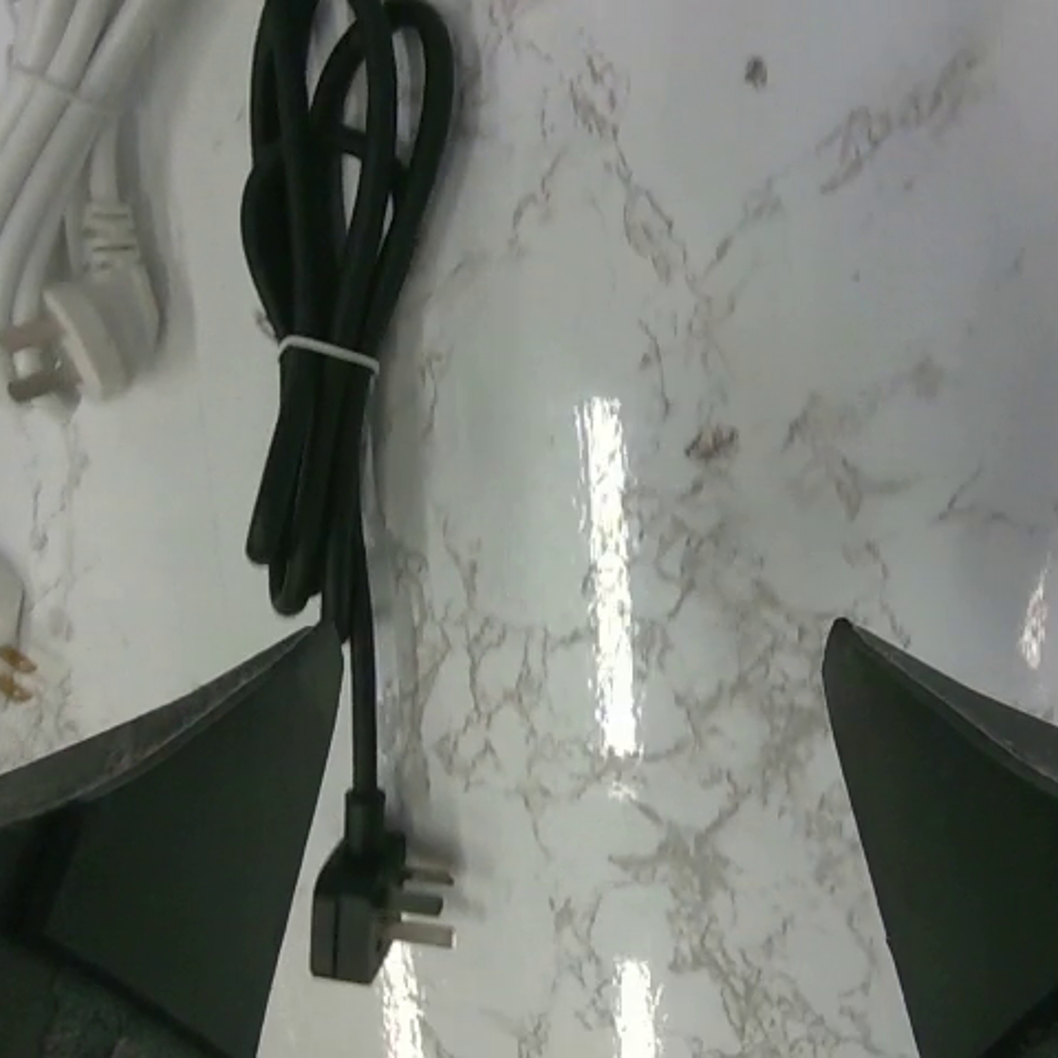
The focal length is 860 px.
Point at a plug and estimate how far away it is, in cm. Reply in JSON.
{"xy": [366, 909], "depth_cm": 23.6}
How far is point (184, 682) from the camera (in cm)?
28.9
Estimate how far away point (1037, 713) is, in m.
0.193
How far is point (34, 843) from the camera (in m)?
0.069
